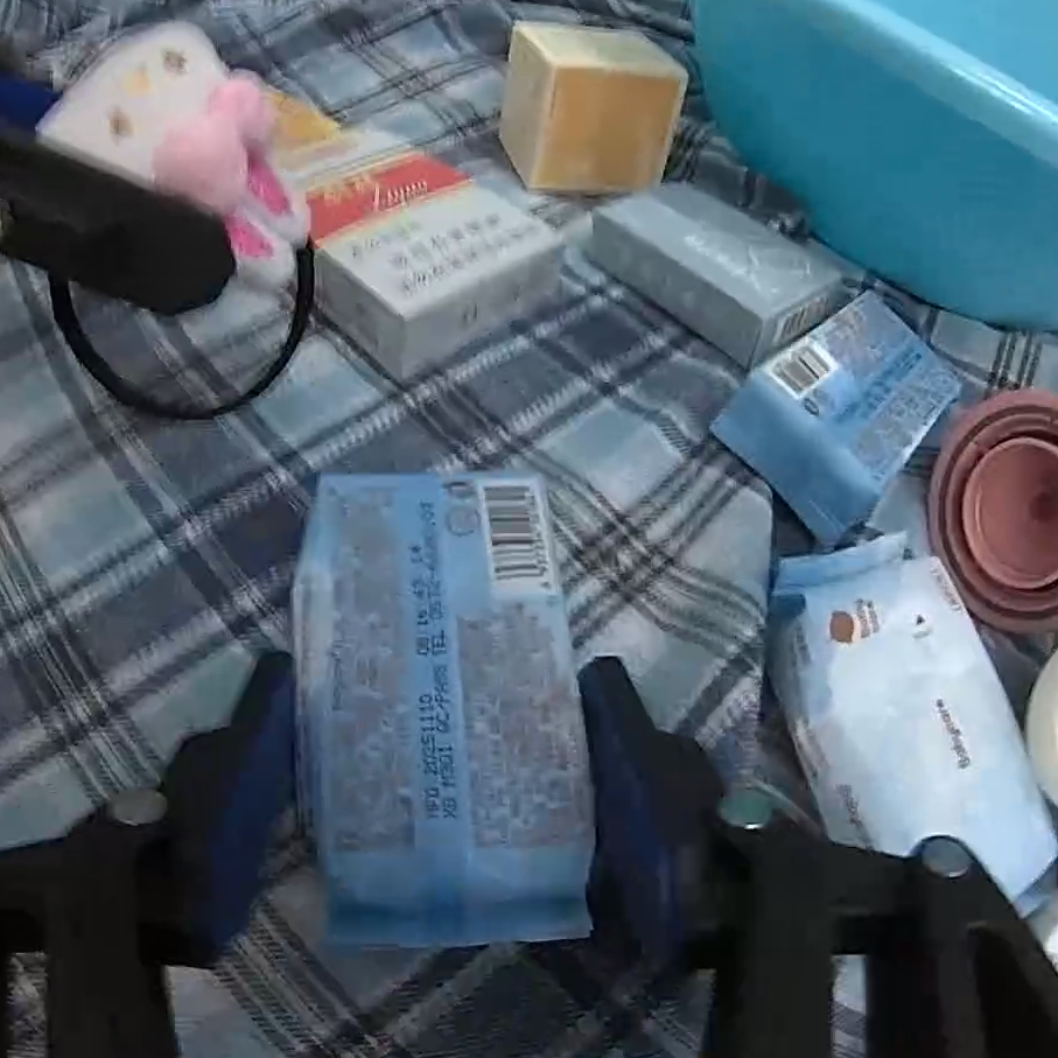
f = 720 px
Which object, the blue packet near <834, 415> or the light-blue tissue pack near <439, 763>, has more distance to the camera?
the blue packet
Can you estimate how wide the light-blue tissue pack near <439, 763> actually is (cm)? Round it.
4 cm
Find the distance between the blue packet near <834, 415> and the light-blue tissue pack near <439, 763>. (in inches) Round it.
5 in
